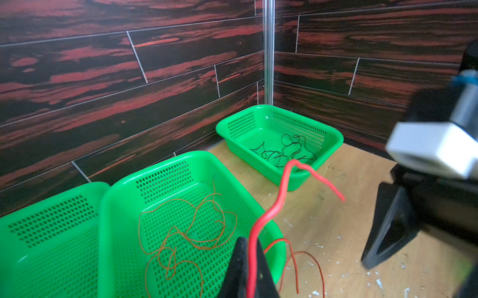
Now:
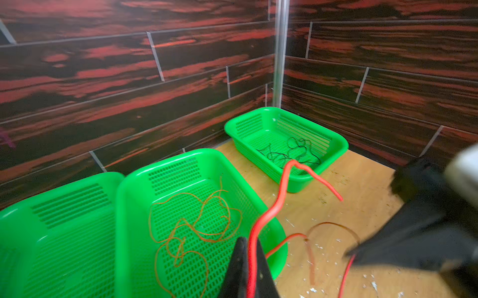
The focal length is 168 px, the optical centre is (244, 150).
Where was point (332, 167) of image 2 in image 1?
[328, 161]
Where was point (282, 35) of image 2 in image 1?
[270, 30]
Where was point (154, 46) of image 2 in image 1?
[134, 46]
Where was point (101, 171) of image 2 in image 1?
[85, 182]
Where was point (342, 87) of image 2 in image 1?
[333, 79]
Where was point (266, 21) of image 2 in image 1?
[253, 16]
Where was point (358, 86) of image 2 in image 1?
[350, 78]
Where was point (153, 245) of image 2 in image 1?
[144, 258]
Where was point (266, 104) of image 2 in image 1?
[258, 102]
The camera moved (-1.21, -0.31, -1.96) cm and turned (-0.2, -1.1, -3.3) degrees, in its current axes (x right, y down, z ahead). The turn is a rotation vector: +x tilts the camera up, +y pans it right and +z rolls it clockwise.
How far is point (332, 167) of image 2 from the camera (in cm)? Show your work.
In image 1: (328, 161)
Lens distortion: small
Corrected for the turn = (328, 161) rotated by (0.2, 1.1, 3.3) degrees = (331, 165)
Disparity in y = 165 − 167 = -2 px, too small to triangulate
Depth ≈ 56.0 cm
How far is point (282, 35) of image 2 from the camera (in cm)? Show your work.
In image 1: (270, 30)
Lens distortion: small, but non-square pixels can throw off triangulation
Depth ≈ 66.6 cm
